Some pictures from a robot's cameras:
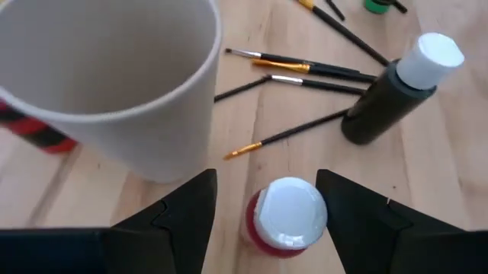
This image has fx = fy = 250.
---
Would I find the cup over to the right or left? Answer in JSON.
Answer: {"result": "left"}
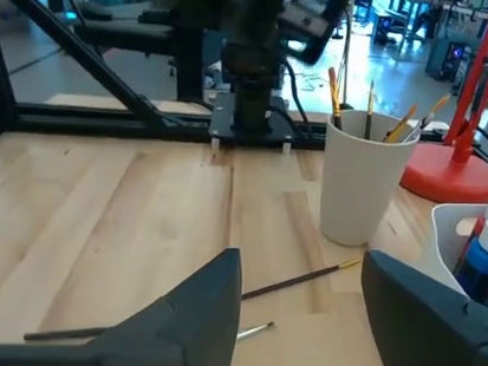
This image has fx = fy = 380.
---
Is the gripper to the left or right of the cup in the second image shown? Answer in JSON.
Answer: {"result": "left"}
